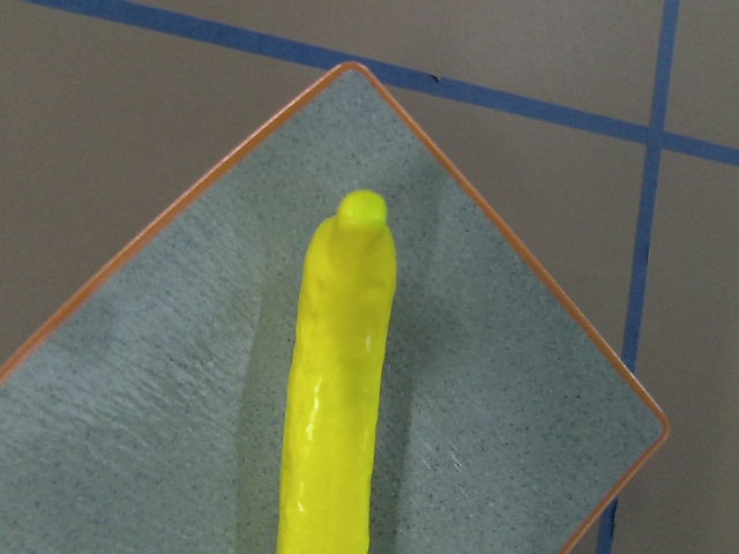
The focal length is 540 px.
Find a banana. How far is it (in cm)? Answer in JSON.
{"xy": [348, 289], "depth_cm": 18.3}
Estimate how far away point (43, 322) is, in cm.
23.2
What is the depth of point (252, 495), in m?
0.211
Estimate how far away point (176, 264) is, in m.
0.191
